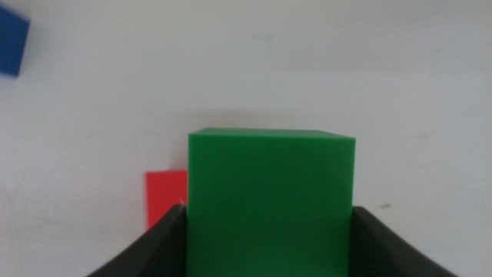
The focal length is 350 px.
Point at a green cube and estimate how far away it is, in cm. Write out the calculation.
Location: (270, 176)
Edges: (188, 202), (351, 205)
Span in pixels = sqrt((351 - 188)^2 + (205 - 202)^2) = 163 px
Actual span ≈ 5.1 cm
Distance from the camera = focal length * actual span / span in pixels = 350 * 5.1 / 163 = 11.0 cm
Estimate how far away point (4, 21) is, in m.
0.263
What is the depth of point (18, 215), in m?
0.282
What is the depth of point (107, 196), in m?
0.278
